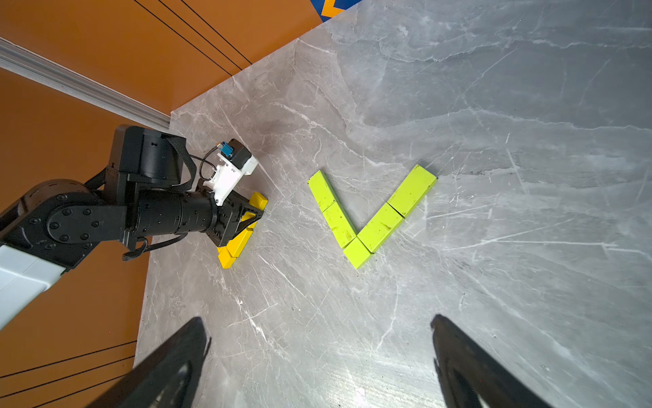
Which direction and how far sideways to align the fingertips with the yellow block @ (260,201)? Answer: 11.6cm to the left
After going 26cm forward, am I still short of the yellow block @ (260,201)? Answer: Yes
